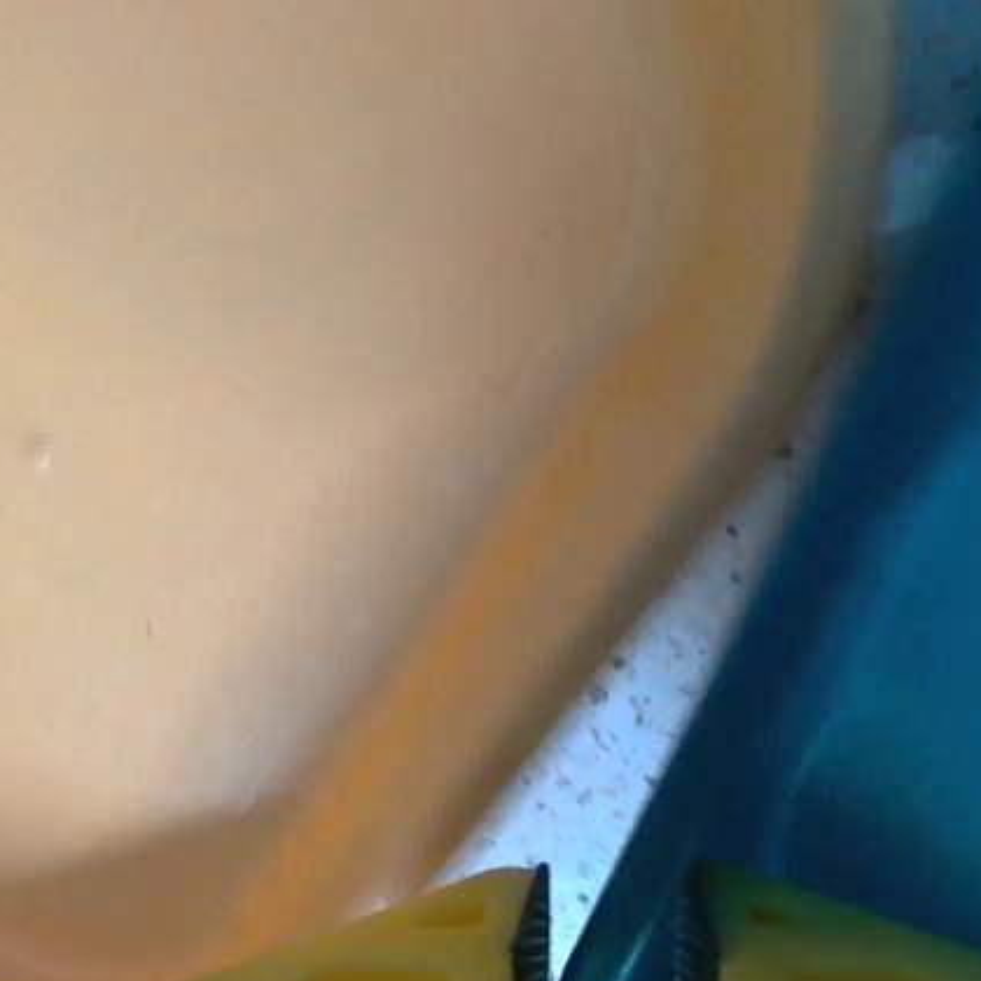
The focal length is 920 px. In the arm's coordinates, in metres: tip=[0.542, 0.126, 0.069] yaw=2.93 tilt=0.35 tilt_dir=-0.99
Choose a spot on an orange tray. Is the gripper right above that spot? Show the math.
Orange tray: pixel (269, 421)
Where the gripper would land: (693, 723)
Offset right in the picture ≈ -0.070 m
Offset up in the picture ≈ 0.046 m
Picture right, in the arm's axes = (cos(yaw), sin(yaw)) = (cos(2.93), sin(2.93)) = (-0.978, 0.210)
Picture up, in the arm's axes = (-sin(yaw), cos(yaw)) = (-0.210, -0.978)
Move = offset right × picture right + offset up × picture up = -0.070 × (-0.978, 0.210) + 0.046 × (-0.210, -0.978) = (0.059, -0.060) m
Goal = tip + move = (0.542, 0.126) + (0.059, -0.060) = (0.601, 0.066) m
Length of the move = √(0.059² + (-0.060)²) = 0.084 m
Lined up (within 0.02 m)? 0.084 ≥ 0.02, so no
